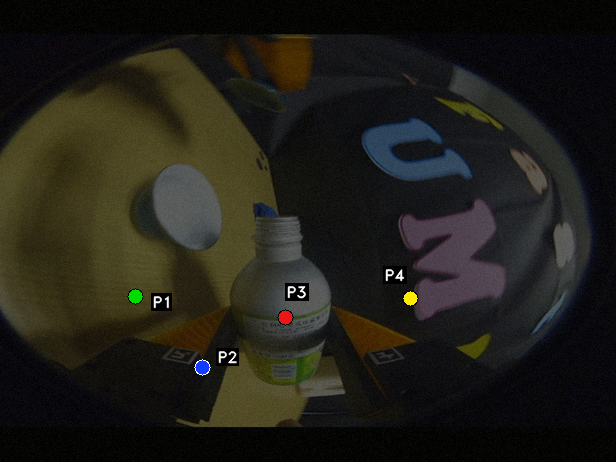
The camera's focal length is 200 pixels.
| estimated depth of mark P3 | 98mm |
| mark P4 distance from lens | 412mm |
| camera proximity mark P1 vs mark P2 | Mark P2 |
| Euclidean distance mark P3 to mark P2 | 57mm |
